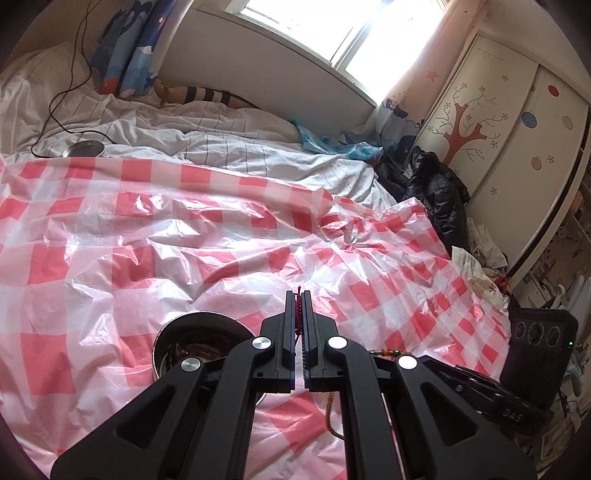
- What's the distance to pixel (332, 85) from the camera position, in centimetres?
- roughly 95.0 centimetres
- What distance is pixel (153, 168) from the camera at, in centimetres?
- roughly 33.1 centimetres
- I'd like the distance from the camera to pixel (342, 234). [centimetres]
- roughly 54.4 centimetres
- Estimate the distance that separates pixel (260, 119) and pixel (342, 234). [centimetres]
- roughly 59.0 centimetres
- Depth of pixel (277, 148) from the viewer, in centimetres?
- roughly 73.7 centimetres
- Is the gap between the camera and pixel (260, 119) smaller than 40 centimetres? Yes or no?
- no
